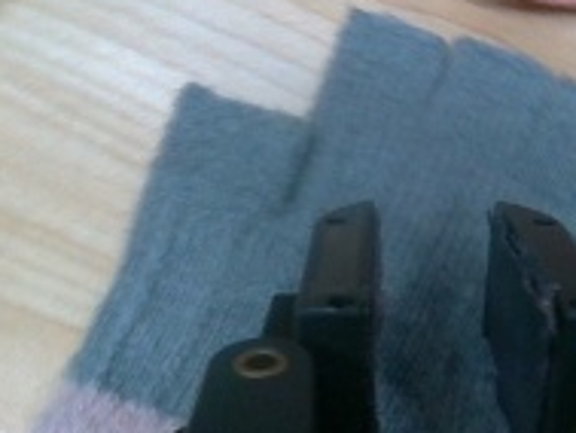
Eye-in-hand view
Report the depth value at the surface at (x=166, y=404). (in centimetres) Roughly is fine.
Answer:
13 centimetres
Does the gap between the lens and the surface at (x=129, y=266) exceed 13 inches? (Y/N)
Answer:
N
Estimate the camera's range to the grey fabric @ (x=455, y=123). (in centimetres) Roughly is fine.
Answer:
15 centimetres
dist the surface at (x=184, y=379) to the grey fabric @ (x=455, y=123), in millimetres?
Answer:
80 millimetres
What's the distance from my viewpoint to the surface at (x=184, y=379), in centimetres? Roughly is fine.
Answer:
13 centimetres
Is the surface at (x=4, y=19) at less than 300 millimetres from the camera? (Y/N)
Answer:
Y
